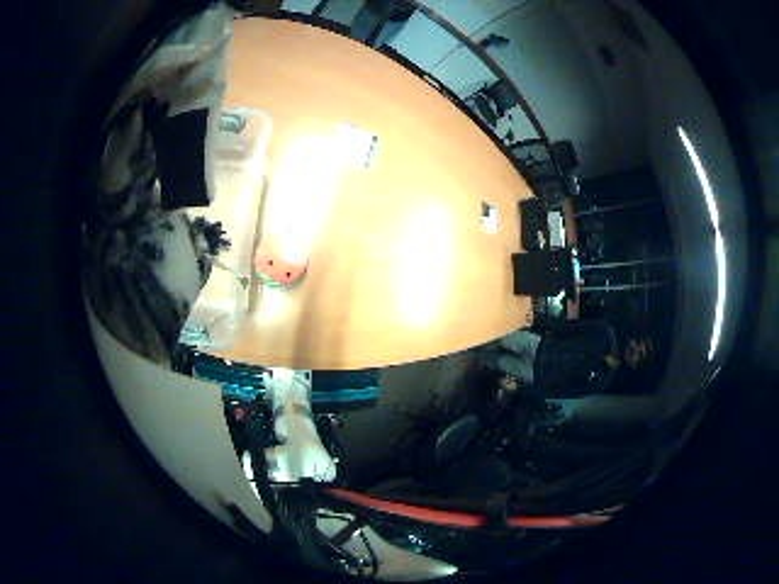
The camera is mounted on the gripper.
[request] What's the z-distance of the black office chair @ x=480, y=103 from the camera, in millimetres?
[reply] 1905 millimetres
